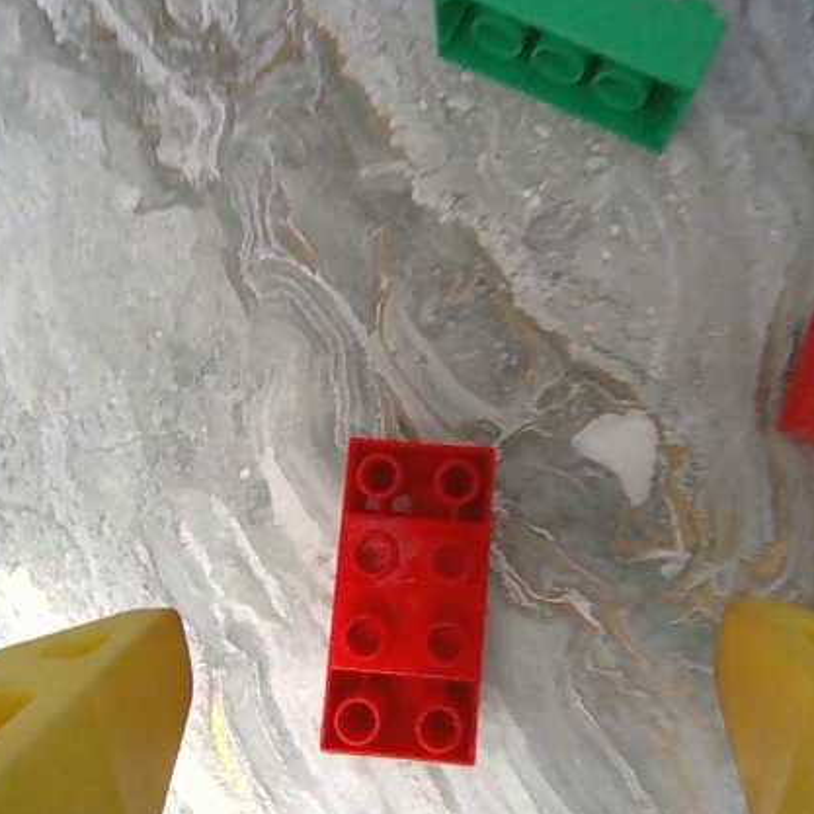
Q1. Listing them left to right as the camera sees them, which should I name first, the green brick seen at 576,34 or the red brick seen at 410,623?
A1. the red brick

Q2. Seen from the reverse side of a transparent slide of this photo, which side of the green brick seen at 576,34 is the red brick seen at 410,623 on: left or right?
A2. right

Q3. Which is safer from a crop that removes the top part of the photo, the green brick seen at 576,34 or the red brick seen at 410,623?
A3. the red brick

